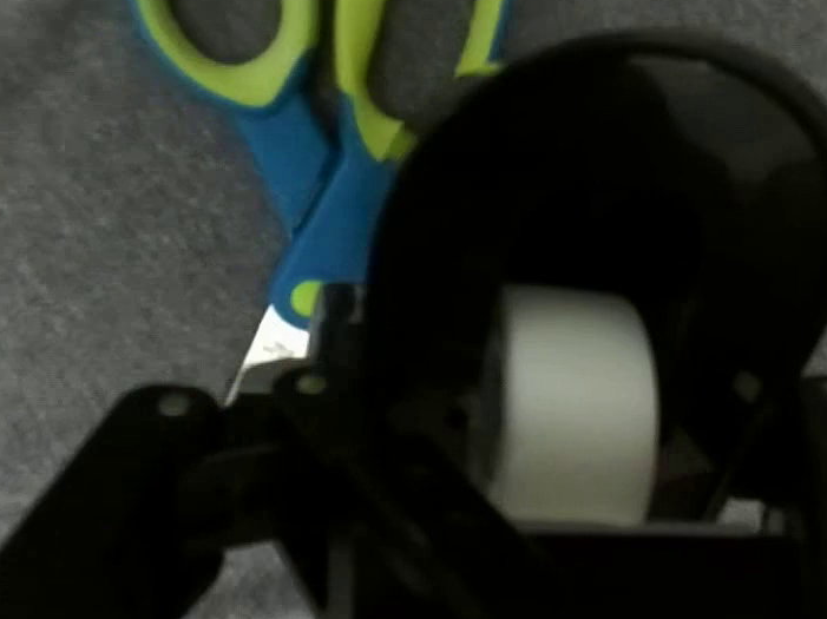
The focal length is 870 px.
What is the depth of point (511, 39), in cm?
20.4
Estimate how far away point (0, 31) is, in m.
0.200
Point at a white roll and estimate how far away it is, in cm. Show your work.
Position in the image: (581, 407)
Endpoints: (499, 401), (660, 416)
Size in pixels = sqrt((660 - 499)^2 + (416 - 401)^2) = 162 px
Real size: about 2.2 cm
Distance from the camera = focal length * real size / size in pixels = 870 * 2.2 / 162 = 11.8 cm
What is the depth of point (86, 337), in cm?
22.5
